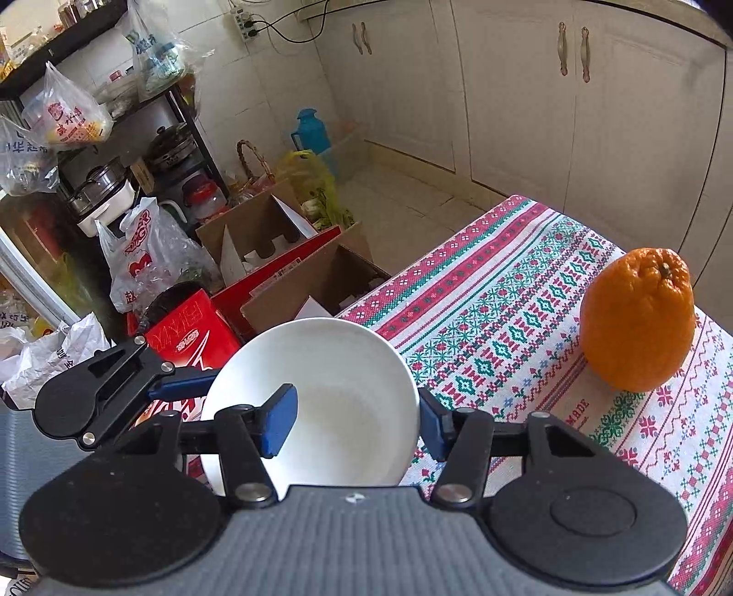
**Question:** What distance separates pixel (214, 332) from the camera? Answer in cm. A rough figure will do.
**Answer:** Pixel (214, 332) sits about 49cm away.

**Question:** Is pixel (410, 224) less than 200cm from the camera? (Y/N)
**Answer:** Y

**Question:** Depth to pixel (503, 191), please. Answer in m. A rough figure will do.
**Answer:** That's 1.02m.

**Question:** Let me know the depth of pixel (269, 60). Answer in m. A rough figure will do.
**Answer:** It's 1.18m away.

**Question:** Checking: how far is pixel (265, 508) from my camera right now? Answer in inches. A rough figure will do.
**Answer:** The depth is 2in.

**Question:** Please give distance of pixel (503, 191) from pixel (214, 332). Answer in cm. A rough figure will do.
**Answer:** Roughly 99cm in a straight line.

